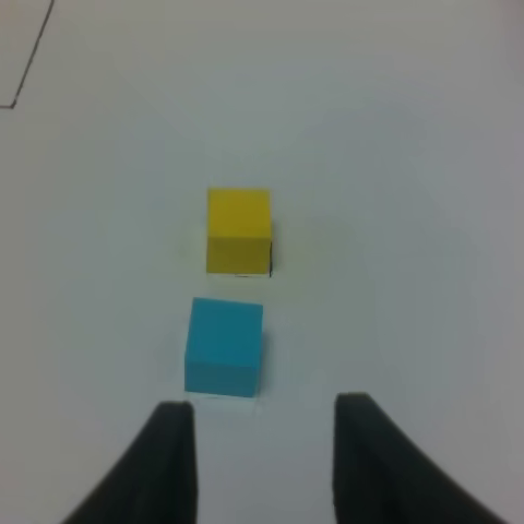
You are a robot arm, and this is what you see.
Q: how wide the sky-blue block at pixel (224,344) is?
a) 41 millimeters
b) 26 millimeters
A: a)
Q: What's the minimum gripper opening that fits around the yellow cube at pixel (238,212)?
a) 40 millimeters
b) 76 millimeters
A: a)
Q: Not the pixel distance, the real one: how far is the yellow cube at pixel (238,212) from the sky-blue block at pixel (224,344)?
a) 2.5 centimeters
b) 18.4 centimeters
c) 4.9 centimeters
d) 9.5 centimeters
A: d)
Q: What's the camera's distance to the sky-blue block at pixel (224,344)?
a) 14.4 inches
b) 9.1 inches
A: a)
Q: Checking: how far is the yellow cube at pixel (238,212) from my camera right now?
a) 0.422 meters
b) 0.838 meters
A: a)
